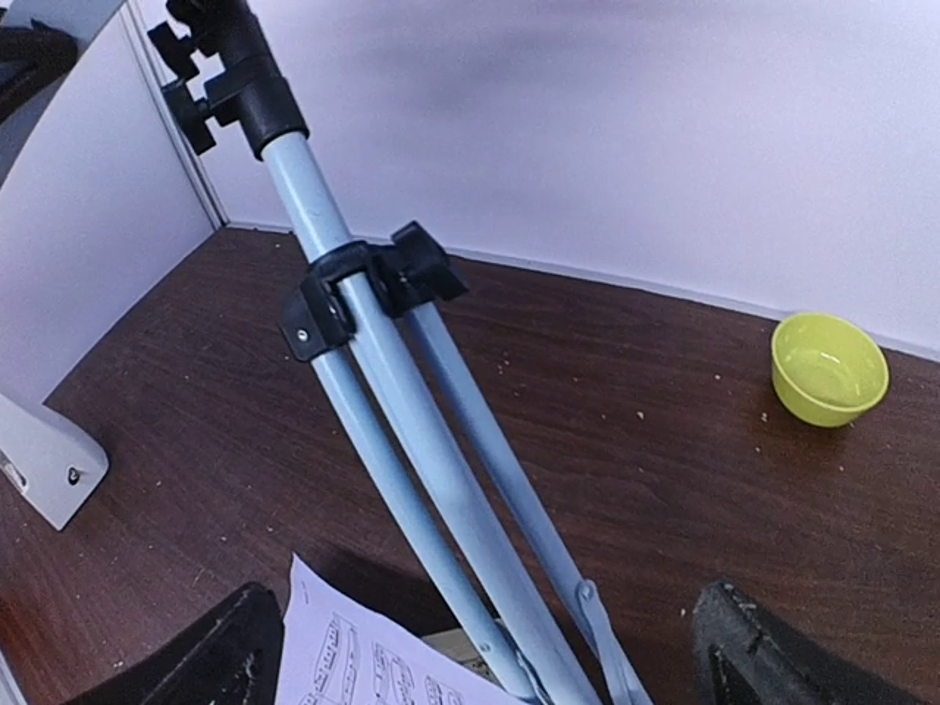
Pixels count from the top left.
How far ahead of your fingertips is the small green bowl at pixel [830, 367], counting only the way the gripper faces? The small green bowl is 0.280 m ahead.
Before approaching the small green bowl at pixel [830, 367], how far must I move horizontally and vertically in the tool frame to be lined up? In the tool frame, pointing the fingers straight at the small green bowl at pixel [830, 367] calls for a shift of 0.323 m to the right and 0.081 m down.
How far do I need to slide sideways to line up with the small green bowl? 0.323 m to the right to line up with the small green bowl.
